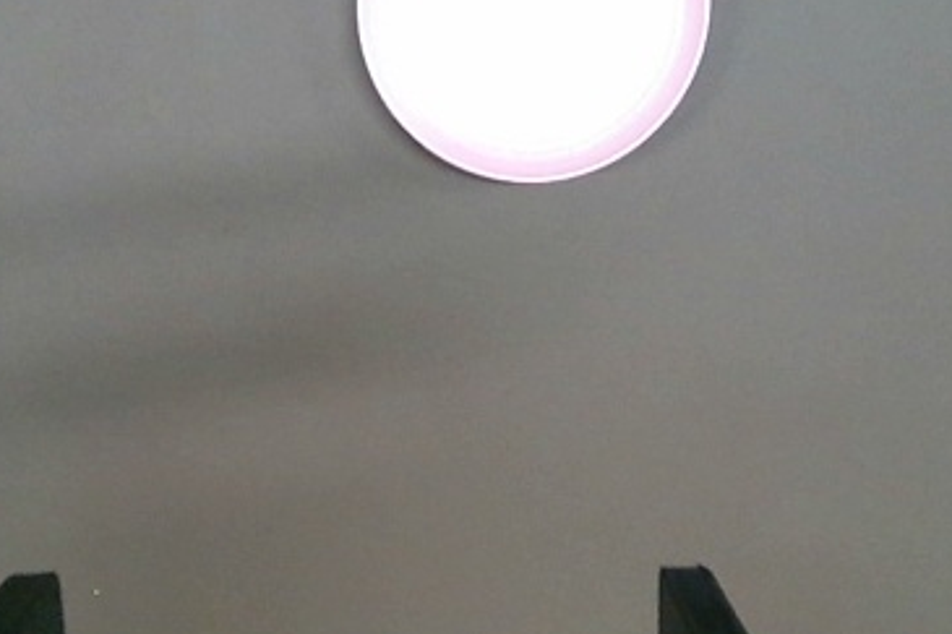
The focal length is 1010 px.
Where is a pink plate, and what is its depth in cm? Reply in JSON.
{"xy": [530, 1], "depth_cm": 57.5}
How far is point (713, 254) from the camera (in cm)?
61.1
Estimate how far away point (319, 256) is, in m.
0.618
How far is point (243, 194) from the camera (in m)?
0.611
